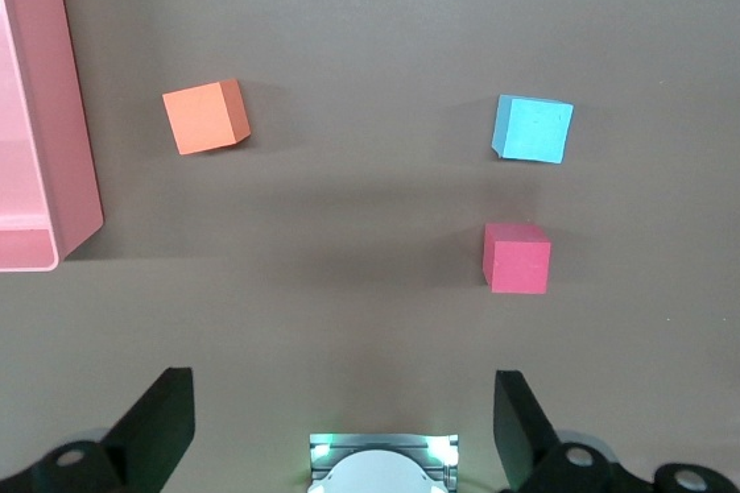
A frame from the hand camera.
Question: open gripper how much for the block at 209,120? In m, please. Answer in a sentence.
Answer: A gripper closing on the block at 209,120 needs an opening of about 0.08 m.

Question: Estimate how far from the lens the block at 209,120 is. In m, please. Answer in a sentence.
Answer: From the lens, the block at 209,120 is about 0.50 m away.

